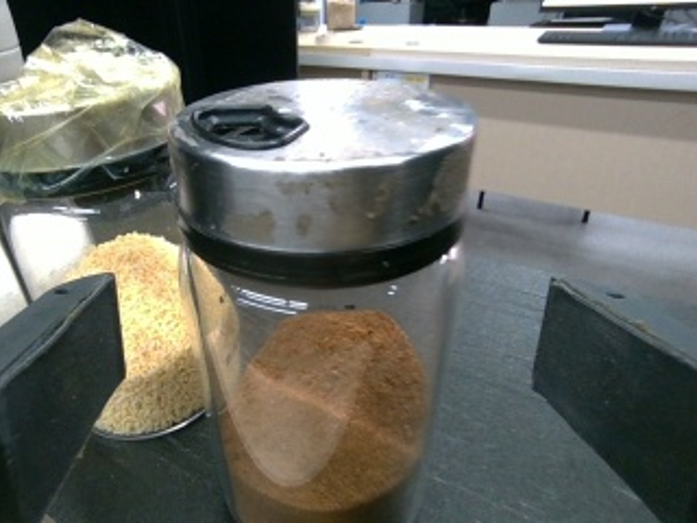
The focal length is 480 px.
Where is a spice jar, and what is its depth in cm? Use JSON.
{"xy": [66, 125], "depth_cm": 10.4}
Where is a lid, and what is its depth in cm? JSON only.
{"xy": [319, 164], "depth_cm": 6.5}
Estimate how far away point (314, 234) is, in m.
0.069
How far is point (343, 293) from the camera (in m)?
0.076
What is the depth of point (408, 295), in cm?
8.0
